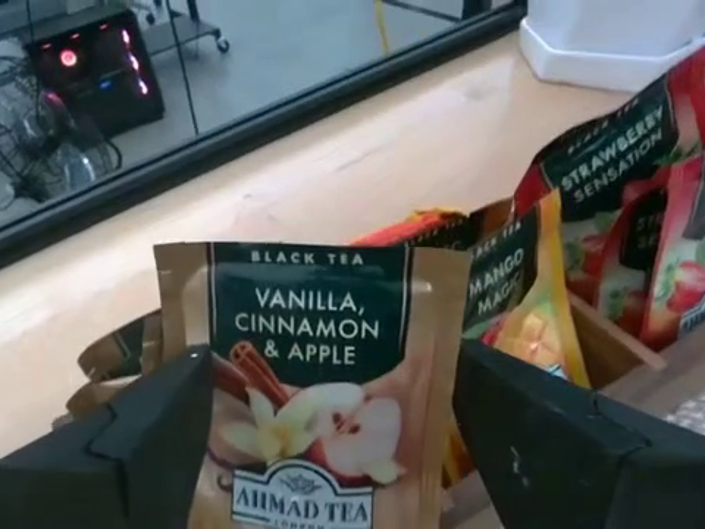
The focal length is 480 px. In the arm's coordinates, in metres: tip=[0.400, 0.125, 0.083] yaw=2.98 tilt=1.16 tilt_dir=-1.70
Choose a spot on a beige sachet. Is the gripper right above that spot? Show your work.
Beige sachet: pixel (312, 385)
Going straight down, the gripper lands at: (327, 351)
Gap right in the picture ≈ -0.004 m
Gap up in the picture ≈ -0.013 m
Picture right, in the arm's axes = (cos(yaw), sin(yaw)) = (cos(2.98), sin(2.98)) = (-0.987, 0.161)
Picture up, in the arm's axes = (-sin(yaw), cos(yaw)) = (-0.161, -0.987)
Move = gap right * picture right + gap up * picture up = -0.004 * (-0.987, 0.161) + (-0.013) * (-0.161, -0.987) = (0.006, 0.012) m
New position = tip + move = (0.400, 0.125) + (0.006, 0.012) = (0.406, 0.137) m
Length of the move = sqrt(0.006^2 + 0.012^2) = 0.013 m
Lined up (within 0.02 m)? 0.013 < 0.02, so yes
